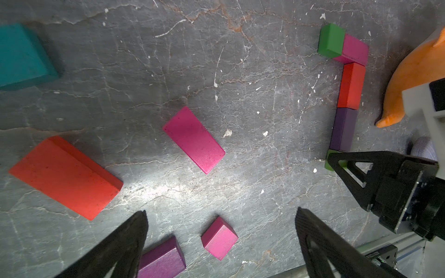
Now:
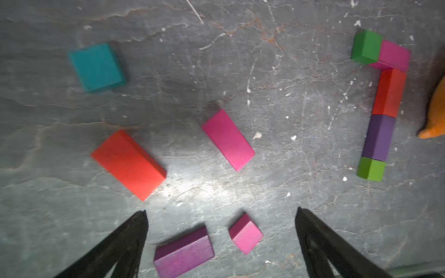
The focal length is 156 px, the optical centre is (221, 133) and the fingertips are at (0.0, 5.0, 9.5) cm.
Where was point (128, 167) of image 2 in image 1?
[68, 181]
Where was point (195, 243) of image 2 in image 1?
[163, 258]
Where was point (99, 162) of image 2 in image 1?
[24, 179]
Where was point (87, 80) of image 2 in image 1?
out of view
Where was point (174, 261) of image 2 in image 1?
out of view
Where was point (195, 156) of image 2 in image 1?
[158, 160]
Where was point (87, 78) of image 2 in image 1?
out of view
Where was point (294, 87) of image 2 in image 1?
[264, 81]
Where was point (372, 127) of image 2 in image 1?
[338, 120]
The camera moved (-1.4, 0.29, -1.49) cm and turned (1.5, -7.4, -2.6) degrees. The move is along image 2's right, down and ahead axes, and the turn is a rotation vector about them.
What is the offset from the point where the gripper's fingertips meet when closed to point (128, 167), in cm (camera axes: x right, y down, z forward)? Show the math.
In image 1: (68, 181)
Lens distortion: small
Without the rotation = (68, 181) rotated by (-1.5, 7.4, 2.6) degrees = (101, 174)
Disparity in x = 101 - 128 = -27 px
Pixels from centre = 101 - 221 = -120 px
Depth = (focal length * move right - pixels from centre * move ahead) / disparity = (156 * (-1.4) - (-120) * (-1.49)) / (-27) = (-218.4 - 178.8) / (-27) = -397.2 / (-27) = 14.7 cm
Right of the camera ~ -8.8 cm
Down from the camera ~ 3.0 cm
From the fingertips = (right, down, depth) - fingertips = (-8.8, 3.0, 14.7) - (0.0, 5.0, 9.5) = (-8.8, -2.0, 5.2) cm
If I closed now, would that point be between the fingertips? no
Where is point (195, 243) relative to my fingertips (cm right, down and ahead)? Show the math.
In image 1: (163, 258)
Lens distortion: small
Without the rotation = (163, 258) rotated by (-1.5, 7.4, 2.6) degrees = (179, 257)
Disparity in x = 179 - 195 = -16 px
Pixels from centre = 179 - 221 = -42 px
Depth = (focal length * move right - pixels from centre * move ahead) / disparity = (156 * (-1.4) - (-42) * (-1.49)) / (-16) = (-218.4 - 62.58) / (-16) = -280.98 / (-16) = 17.6 cm
Right of the camera ~ -2.9 cm
Down from the camera ~ 11.7 cm
From the fingertips = (right, down, depth) - fingertips = (-2.9, 11.7, 17.6) - (0.0, 5.0, 9.5) = (-2.9, 6.7, 8.1) cm
If I closed now, would that point be between the fingertips? no
